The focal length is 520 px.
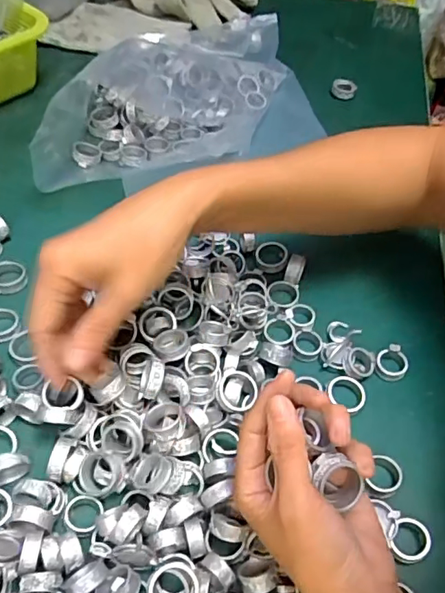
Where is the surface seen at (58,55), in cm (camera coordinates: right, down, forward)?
(-19.7, -29.0, 67.2)

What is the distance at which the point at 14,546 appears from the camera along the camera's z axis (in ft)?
0.953

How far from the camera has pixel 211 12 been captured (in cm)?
71.9

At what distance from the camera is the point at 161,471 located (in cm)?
30.7

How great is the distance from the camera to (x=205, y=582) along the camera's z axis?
275mm

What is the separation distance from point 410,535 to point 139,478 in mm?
170

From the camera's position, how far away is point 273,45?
0.680m

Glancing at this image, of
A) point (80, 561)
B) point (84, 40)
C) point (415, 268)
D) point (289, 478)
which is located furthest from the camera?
point (84, 40)

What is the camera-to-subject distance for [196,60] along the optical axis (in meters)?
0.590

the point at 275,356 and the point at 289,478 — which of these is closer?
the point at 289,478

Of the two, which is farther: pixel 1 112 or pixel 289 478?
pixel 1 112

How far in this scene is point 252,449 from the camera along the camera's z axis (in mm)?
276

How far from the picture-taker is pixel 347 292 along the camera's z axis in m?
0.433

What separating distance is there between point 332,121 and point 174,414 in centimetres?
42.5

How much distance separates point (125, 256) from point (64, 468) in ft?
0.446

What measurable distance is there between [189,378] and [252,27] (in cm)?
50.8

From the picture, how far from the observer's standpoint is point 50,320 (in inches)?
11.66

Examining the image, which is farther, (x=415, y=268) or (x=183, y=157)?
(x=183, y=157)

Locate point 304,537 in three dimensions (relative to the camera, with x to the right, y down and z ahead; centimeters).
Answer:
(3.9, 11.4, 23.7)

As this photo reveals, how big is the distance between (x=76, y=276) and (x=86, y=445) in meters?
0.118

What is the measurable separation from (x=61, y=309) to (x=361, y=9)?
704 millimetres

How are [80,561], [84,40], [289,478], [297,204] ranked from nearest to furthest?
[289,478] → [80,561] → [297,204] → [84,40]

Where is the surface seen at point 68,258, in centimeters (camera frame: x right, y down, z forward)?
(-8.0, -1.9, 28.3)
